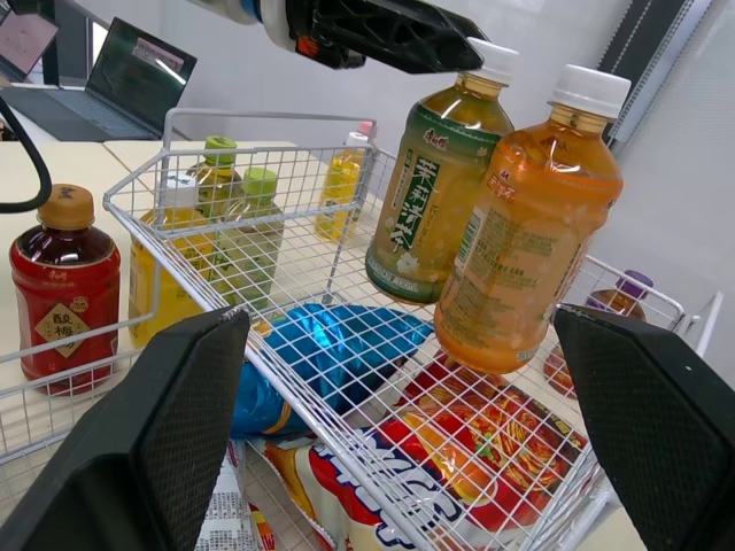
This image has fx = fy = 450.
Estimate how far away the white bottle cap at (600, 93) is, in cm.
19.6
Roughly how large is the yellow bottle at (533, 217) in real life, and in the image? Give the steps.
Actual size ≈ 15.7 cm
Endpoints: (459, 361), (608, 75)
Size in pixels = √((608 − 459)² + (361 − 75)²) = 322 px
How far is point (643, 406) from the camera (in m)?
0.071
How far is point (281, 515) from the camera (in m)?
0.294
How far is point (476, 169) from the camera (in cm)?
24.0
